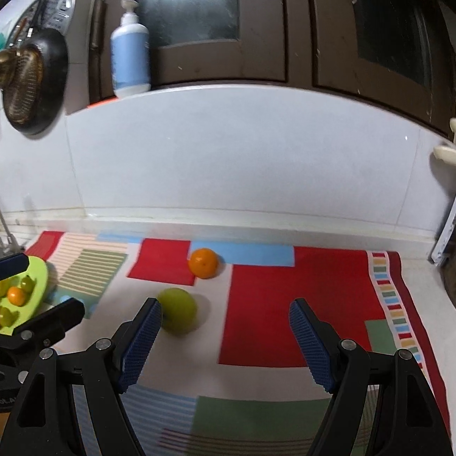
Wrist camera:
If detections are sorted by top-left-origin y in ascending order, which comes first, the green apple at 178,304 or the soap bottle at 131,75? -> the soap bottle
Excluding the object nearer the right edge of the view, which one remains, the soap bottle at 131,75 or the orange at 203,260? -> the soap bottle
Sweeping across the picture rightward, which of the orange at 203,260 or the soap bottle at 131,75 gets touched last? -> the orange
Scrolling through this picture from its lower end, which of the soap bottle at 131,75 or the green apple do you come across first? -> the green apple
